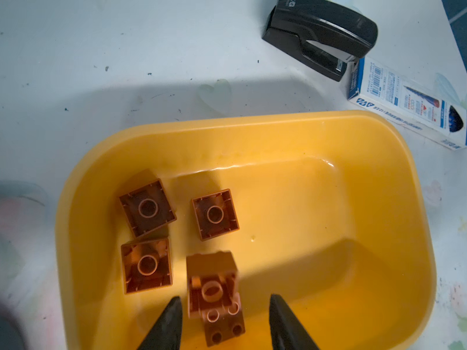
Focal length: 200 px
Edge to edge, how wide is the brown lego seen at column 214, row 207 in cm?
~3.2 cm
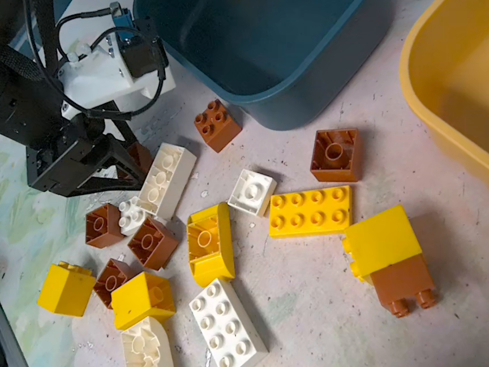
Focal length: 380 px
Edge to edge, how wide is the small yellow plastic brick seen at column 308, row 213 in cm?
~3.1 cm
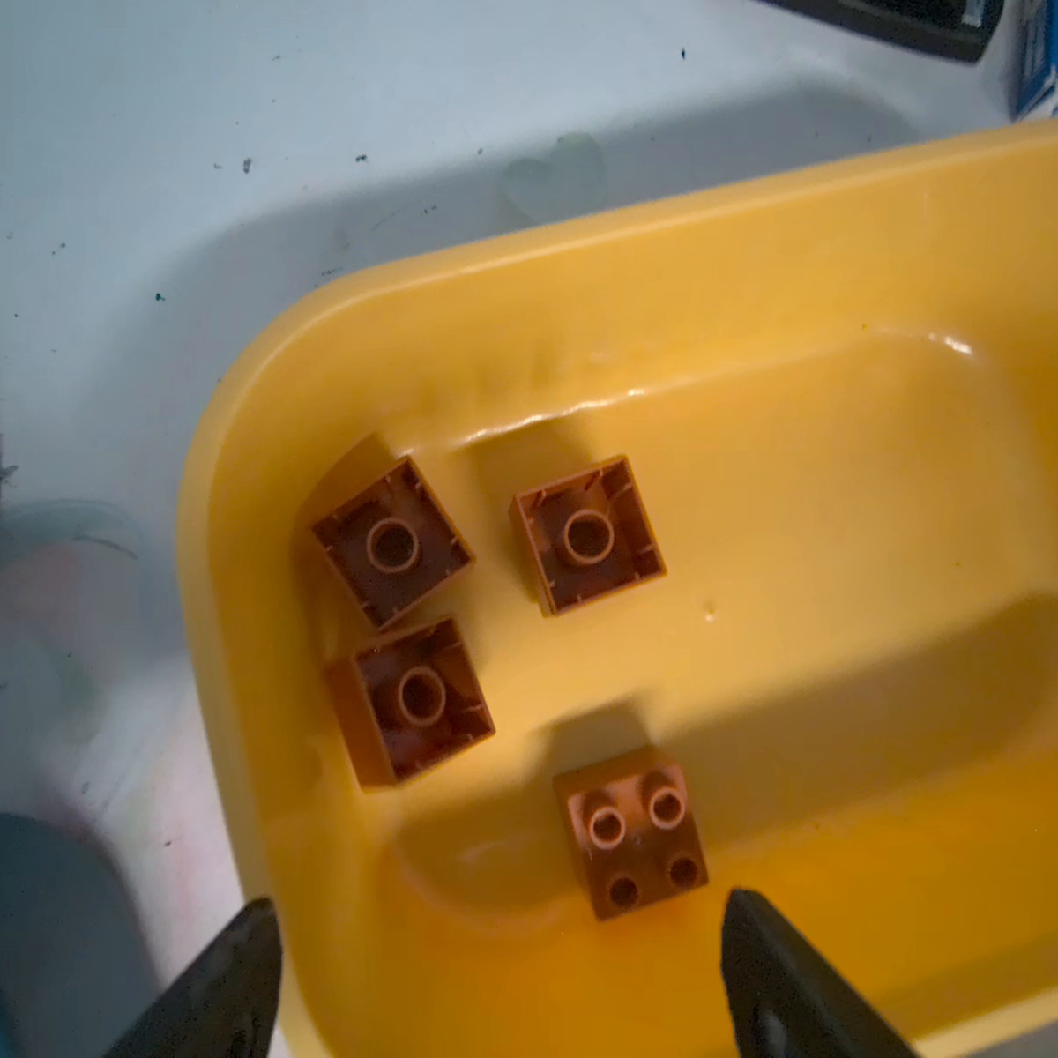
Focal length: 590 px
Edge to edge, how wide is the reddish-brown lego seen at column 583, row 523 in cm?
~3.3 cm
